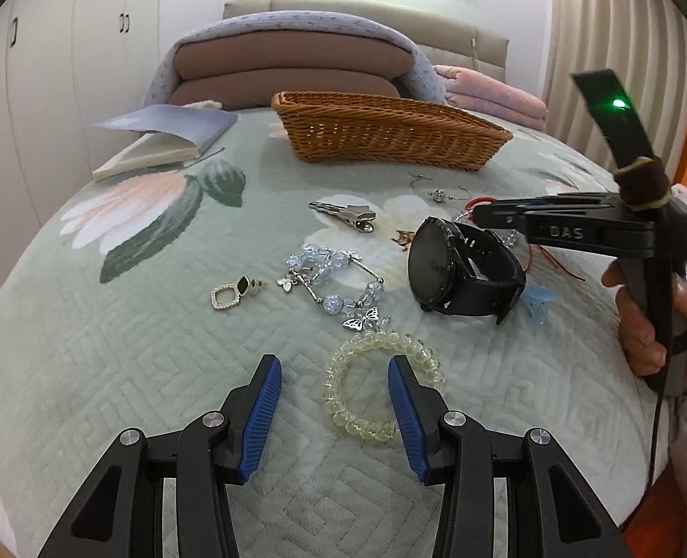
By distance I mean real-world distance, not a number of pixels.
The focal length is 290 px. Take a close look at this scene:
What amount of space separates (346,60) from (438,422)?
80.3cm

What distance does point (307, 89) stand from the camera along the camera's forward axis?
619mm

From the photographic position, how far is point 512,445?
0.215 feet

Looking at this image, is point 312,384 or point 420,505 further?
point 312,384

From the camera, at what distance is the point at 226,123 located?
1.384ft

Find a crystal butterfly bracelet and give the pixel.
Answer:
(334, 276)

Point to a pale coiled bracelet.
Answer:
(377, 340)

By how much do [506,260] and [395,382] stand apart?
101 millimetres

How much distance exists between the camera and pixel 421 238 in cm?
15.1

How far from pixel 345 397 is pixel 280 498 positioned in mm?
48

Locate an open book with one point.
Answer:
(163, 138)

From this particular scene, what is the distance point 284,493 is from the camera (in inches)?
3.16

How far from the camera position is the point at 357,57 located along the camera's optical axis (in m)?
0.601

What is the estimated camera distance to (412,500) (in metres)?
0.081

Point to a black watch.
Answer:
(458, 271)

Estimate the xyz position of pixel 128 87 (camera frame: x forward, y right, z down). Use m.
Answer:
(1.025, -1.174, -1.078)

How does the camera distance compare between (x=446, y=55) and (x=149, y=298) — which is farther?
(x=446, y=55)

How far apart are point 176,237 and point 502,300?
208 mm

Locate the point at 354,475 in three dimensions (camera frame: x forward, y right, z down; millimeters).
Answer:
(88, 4, 70)

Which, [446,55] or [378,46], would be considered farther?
[446,55]

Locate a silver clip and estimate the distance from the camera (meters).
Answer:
(344, 212), 0.202 meters

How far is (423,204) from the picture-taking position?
24.0 cm

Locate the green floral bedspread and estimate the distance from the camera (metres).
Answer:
(106, 343), 0.112 metres
